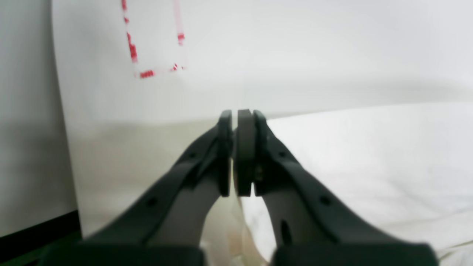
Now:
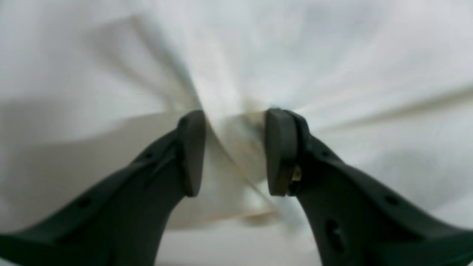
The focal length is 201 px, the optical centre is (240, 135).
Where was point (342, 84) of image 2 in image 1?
hidden
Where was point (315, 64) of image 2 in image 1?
hidden
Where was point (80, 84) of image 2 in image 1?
hidden
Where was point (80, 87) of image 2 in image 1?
hidden
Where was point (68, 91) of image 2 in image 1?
hidden
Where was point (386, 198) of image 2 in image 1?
on the gripper
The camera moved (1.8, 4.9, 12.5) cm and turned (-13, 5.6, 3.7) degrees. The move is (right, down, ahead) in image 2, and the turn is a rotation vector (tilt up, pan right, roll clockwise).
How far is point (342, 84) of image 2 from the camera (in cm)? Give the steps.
Same point in image 1: hidden, so can't triangulate
Estimated depth ≈ 11.9 cm
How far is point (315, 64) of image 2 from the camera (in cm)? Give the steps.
Same point in image 1: hidden, so can't triangulate
Estimated depth ≈ 12.0 cm
